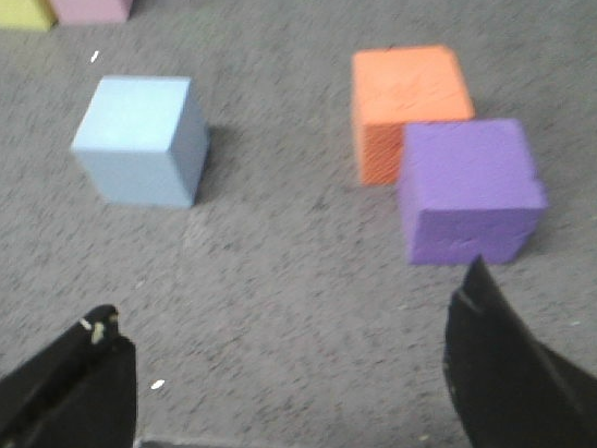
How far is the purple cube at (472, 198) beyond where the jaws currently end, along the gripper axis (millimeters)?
The approach-axis offset between the TCP and the purple cube at (472, 198) is 151 mm.
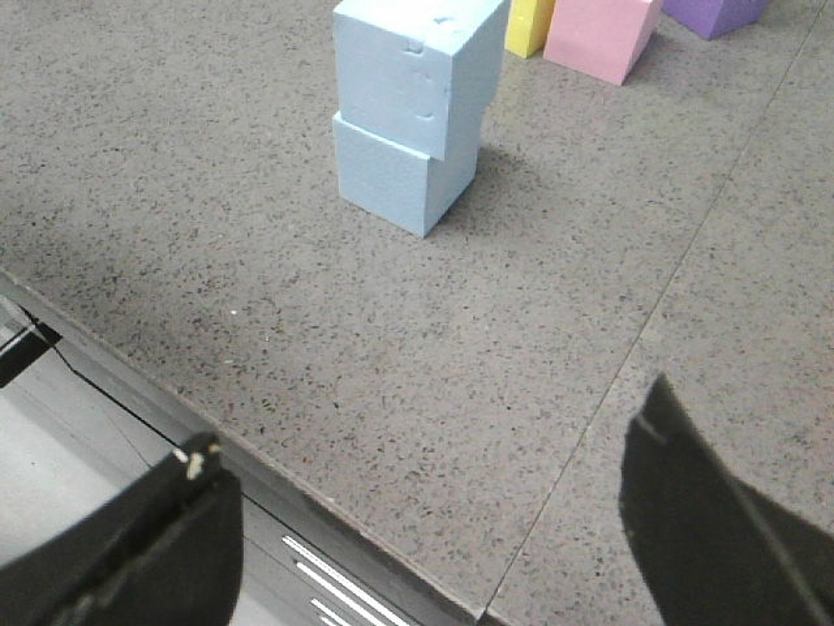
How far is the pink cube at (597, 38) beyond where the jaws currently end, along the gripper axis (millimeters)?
The approach-axis offset between the TCP and the pink cube at (597, 38) is 371 mm.
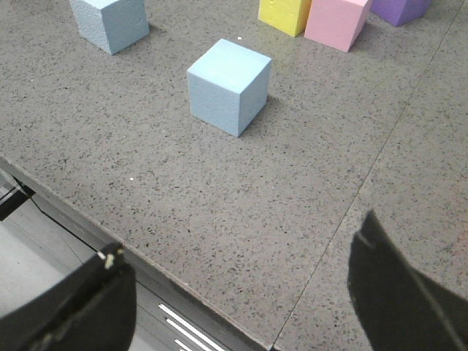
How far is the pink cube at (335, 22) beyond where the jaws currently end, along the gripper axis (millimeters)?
The approach-axis offset between the TCP and the pink cube at (335, 22) is 369 mm.
